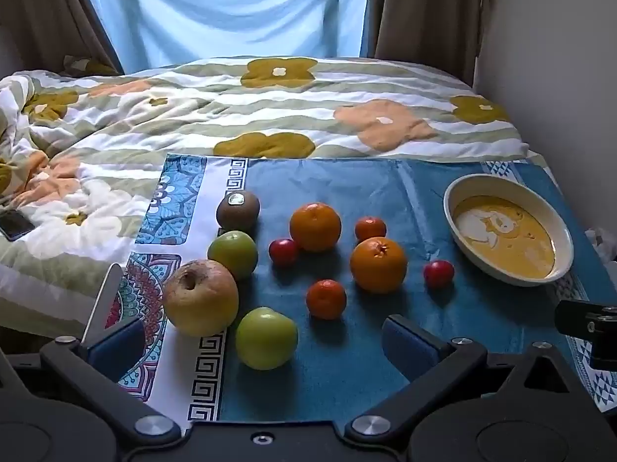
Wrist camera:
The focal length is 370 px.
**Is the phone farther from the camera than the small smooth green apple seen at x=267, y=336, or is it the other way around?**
Of the phone and the small smooth green apple seen at x=267, y=336, the one sitting further away is the phone.

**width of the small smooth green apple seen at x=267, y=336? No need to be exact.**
A gripper closing on the small smooth green apple seen at x=267, y=336 needs an opening of about 2 inches.

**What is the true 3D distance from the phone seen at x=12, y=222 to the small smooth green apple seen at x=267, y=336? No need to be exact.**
The phone seen at x=12, y=222 and the small smooth green apple seen at x=267, y=336 are 32 inches apart.

